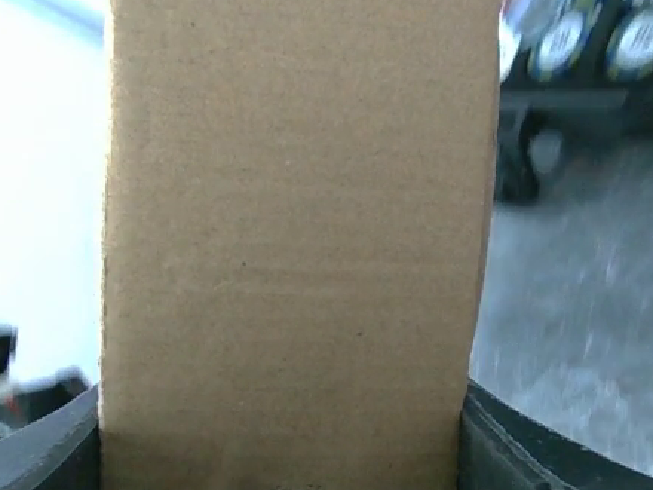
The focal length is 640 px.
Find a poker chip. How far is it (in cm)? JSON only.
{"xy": [647, 34], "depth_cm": 30.8}
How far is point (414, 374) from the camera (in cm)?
10.7
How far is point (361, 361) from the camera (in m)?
0.105
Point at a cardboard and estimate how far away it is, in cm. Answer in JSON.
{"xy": [302, 49], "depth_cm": 9.9}
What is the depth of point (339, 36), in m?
0.099
